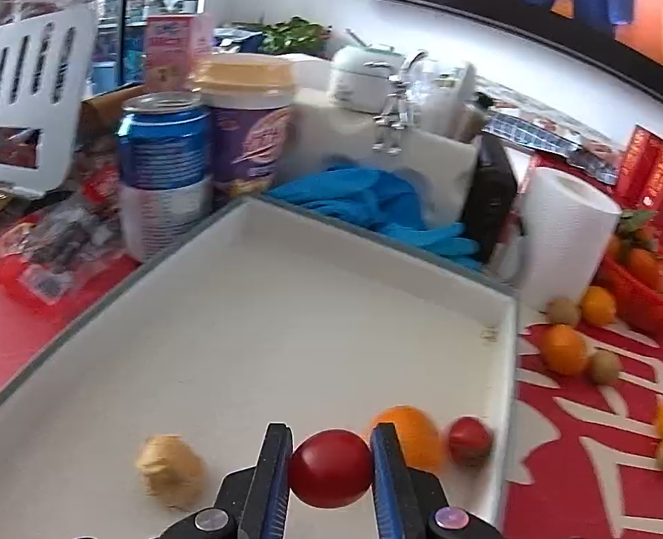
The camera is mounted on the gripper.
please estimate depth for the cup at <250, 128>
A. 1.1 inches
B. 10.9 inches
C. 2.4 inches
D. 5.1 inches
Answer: B.
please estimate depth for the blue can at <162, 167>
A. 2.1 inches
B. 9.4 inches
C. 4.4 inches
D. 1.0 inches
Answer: B.
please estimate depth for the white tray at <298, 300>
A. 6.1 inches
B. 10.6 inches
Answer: B.
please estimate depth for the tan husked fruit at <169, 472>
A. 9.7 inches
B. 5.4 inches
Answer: B.
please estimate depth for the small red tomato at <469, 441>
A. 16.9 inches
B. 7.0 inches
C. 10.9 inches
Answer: B.
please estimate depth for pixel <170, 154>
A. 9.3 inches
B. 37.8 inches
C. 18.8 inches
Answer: A.
